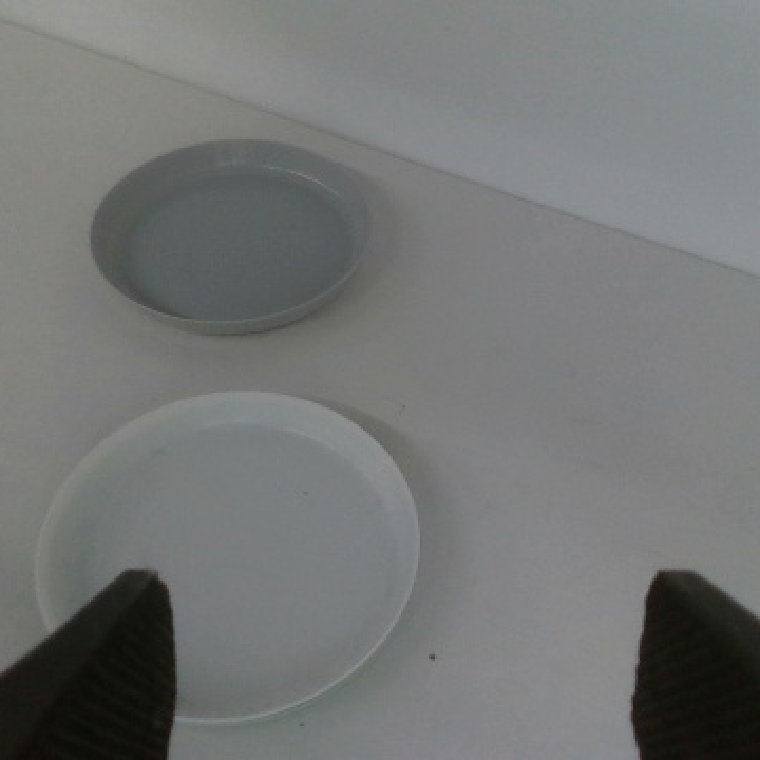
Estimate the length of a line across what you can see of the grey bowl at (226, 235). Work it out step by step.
Physical size ≈ 18.2 cm
Edge pixels: (91, 236), (364, 236)
Size in pixels = 364 - 91 = 273 px
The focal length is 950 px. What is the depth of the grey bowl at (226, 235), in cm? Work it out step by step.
Distance from the camera = focal length * physical size / size in pixels = 950 * 18.2 / 273 = 63.3 cm
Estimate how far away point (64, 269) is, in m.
0.643
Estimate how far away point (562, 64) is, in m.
0.605
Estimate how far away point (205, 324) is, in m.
0.582
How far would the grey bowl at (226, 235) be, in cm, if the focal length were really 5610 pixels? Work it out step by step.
Distance from the camera = focal length * physical size / size in pixels = 5610 * 18.2 / 273 = 374.0 cm
